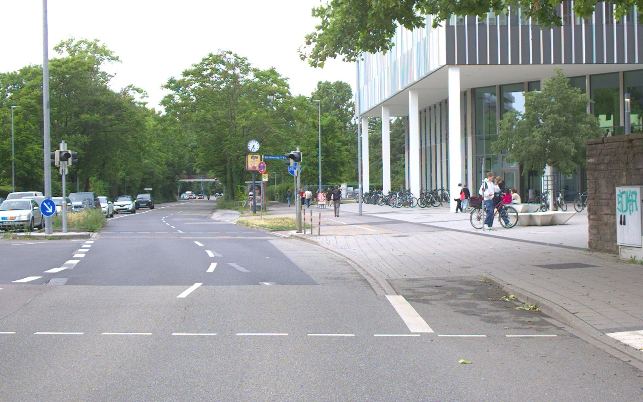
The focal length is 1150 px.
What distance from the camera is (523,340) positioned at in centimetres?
1189

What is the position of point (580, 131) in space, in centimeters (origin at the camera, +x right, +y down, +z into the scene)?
(1077, -268, 4731)

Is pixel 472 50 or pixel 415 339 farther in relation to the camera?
pixel 472 50

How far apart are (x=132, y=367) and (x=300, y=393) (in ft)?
6.31

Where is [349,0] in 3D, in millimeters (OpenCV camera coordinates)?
(483, -3181, 18700)

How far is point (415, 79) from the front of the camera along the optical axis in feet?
249

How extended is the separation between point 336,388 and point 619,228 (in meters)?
15.3

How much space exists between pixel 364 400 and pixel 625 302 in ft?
24.0

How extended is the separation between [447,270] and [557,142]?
26822 millimetres

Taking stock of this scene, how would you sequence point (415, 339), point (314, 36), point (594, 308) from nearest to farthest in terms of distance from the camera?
1. point (415, 339)
2. point (594, 308)
3. point (314, 36)

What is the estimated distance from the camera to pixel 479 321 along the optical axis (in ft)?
44.9

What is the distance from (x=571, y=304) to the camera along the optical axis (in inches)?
573

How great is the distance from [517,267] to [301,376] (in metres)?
12.1

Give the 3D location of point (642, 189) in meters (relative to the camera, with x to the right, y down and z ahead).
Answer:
(5.77, -0.13, 20.48)

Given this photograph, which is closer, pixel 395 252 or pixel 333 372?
pixel 333 372

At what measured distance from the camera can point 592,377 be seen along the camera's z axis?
940 cm

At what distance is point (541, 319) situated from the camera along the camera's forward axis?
1398 centimetres

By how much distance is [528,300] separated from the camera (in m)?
16.2

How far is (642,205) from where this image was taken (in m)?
20.5

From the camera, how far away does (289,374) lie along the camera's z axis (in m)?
9.46

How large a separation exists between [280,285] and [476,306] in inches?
164

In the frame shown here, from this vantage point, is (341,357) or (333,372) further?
(341,357)

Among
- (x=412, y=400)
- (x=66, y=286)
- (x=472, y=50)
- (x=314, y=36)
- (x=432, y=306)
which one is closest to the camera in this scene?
(x=412, y=400)
